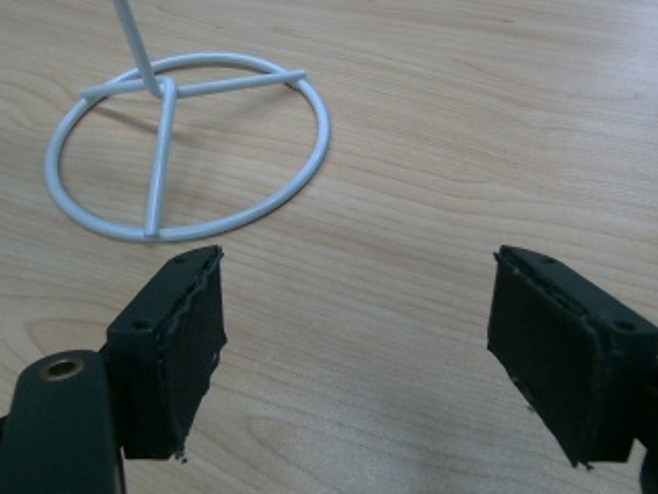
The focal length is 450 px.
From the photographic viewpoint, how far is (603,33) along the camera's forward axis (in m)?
0.272

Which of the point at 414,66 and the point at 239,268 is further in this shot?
the point at 414,66

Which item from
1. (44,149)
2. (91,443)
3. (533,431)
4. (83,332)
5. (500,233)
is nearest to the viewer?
(91,443)

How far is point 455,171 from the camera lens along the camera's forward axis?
0.662 ft

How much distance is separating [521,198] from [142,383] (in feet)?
0.562

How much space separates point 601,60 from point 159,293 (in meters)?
0.279

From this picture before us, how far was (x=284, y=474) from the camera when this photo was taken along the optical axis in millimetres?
128

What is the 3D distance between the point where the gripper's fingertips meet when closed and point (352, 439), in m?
0.055

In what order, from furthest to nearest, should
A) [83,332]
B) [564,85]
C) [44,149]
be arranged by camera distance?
[564,85] → [44,149] → [83,332]

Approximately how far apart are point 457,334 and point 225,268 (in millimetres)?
89

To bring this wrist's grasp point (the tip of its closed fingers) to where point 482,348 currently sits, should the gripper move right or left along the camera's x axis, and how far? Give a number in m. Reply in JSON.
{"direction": "right", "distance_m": 0.045}

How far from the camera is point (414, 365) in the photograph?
14.7 cm

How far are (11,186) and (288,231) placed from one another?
0.134 metres

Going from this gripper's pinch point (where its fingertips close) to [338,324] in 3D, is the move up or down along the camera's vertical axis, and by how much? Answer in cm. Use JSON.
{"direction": "down", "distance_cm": 2.1}

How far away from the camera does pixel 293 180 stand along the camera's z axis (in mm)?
194

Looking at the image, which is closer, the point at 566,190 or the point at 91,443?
the point at 91,443

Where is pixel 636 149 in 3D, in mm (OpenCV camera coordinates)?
(142, -45, 209)

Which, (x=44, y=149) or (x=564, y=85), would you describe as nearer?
(x=44, y=149)

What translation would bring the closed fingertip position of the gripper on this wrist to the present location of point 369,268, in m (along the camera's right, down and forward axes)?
(0.009, 0.002, 0.058)

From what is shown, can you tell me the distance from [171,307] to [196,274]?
13 mm

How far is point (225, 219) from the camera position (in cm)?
18.2

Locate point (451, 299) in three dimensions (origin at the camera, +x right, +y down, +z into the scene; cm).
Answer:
(4.4, 1.9, 16.2)

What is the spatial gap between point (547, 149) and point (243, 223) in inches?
5.68

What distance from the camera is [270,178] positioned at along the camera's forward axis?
0.201 meters

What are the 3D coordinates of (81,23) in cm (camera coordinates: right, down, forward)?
(-16.8, -15.2, 29.7)

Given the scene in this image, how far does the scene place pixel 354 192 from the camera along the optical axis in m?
0.195

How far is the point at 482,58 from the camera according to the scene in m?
0.258
